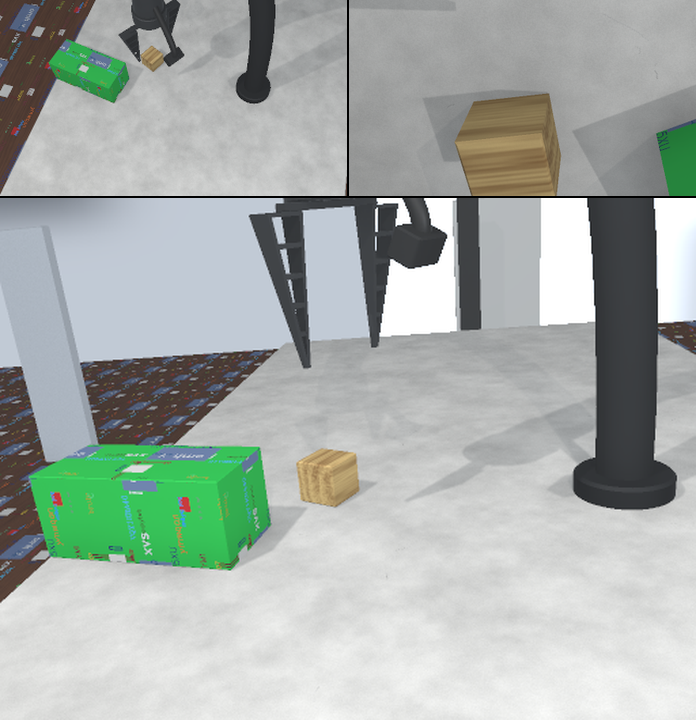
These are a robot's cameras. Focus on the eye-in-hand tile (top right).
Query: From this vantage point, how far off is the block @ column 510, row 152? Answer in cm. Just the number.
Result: 23.1
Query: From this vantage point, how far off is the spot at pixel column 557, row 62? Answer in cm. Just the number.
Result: 25.1
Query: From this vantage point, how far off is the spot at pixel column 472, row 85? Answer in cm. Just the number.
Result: 26.6
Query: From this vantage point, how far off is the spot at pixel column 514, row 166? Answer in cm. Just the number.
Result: 23.5
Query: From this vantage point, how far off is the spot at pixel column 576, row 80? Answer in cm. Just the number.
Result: 25.5
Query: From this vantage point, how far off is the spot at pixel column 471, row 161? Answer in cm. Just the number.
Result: 23.7
